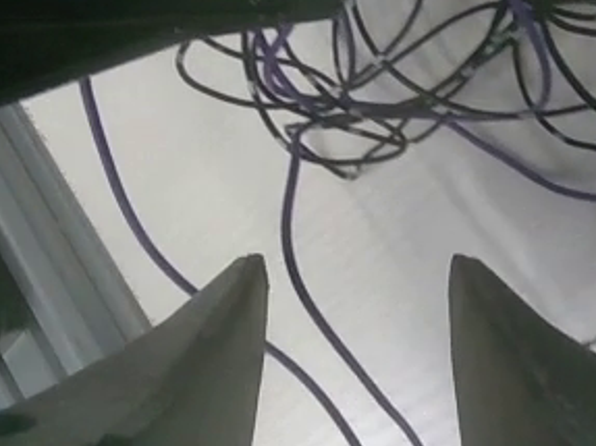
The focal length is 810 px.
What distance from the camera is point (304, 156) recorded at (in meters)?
0.213

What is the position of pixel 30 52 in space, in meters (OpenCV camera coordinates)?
(-0.035, -0.023, 0.108)

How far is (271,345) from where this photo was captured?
23.2 centimetres

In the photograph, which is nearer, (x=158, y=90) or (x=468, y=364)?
(x=468, y=364)

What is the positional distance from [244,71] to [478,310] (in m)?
0.113

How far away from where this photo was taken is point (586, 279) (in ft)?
0.577

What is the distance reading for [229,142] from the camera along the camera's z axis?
0.742 feet

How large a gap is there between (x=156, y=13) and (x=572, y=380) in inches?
3.02

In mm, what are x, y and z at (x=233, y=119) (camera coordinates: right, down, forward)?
(-17, -29, 224)

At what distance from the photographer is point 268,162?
220mm

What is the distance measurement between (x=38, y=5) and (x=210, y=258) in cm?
13.8

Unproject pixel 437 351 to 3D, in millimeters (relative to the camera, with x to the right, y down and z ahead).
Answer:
(35, 32, 201)

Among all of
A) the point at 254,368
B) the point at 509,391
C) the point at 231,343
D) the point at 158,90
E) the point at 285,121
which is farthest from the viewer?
the point at 158,90

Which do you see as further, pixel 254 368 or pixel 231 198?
pixel 231 198

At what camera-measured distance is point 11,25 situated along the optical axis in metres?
0.106

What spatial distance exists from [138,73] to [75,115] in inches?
1.22

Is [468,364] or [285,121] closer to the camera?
[468,364]

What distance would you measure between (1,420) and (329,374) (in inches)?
5.90

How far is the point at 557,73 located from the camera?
0.171m

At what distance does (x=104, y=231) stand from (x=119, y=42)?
15.4 cm

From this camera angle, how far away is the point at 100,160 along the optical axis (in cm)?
25.7

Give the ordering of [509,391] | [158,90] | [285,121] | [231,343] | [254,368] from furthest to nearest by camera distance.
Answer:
1. [158,90]
2. [285,121]
3. [254,368]
4. [231,343]
5. [509,391]

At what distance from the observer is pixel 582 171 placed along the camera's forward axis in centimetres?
17.1
